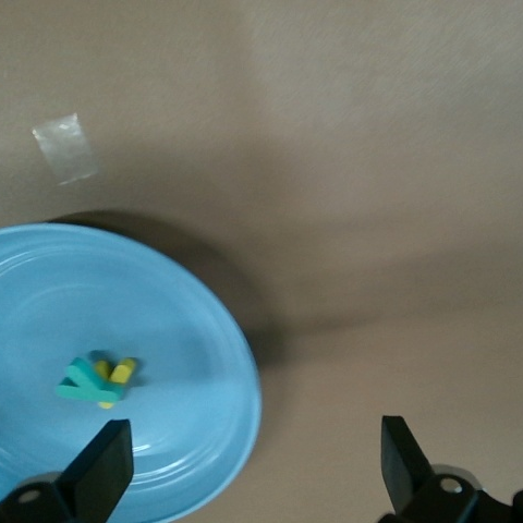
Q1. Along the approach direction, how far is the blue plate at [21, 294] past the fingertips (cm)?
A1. It's 6.9 cm.

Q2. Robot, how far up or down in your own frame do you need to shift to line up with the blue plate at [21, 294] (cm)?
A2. Move 4.1 cm up.

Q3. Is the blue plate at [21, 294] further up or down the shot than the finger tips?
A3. The blue plate at [21, 294] is further up in the shot.

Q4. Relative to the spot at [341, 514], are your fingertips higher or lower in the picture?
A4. The fingertips are higher in the picture.

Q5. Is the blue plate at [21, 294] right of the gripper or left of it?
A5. Confirmed: left.

